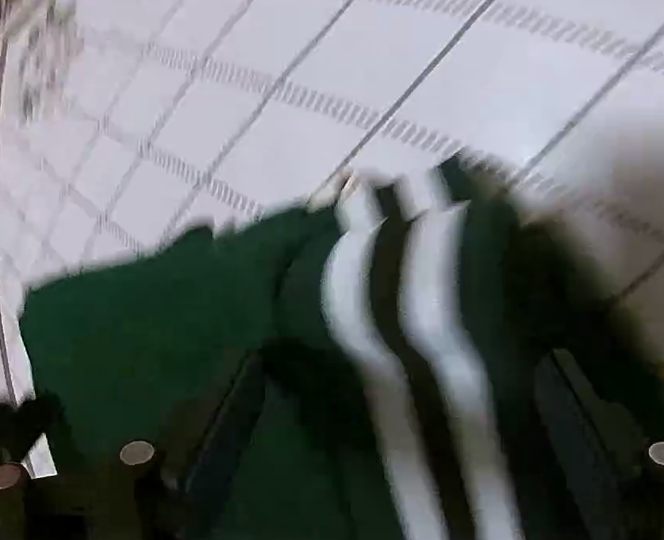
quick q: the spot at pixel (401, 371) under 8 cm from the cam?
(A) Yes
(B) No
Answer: B
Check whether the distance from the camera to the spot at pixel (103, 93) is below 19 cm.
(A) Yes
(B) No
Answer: B
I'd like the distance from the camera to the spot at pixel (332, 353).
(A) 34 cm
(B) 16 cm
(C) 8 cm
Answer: B
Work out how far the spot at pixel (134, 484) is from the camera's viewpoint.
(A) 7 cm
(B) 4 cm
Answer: A
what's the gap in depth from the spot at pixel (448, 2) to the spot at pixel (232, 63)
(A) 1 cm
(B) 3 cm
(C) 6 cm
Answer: C
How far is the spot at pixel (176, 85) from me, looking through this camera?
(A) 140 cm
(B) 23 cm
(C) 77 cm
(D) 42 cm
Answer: B
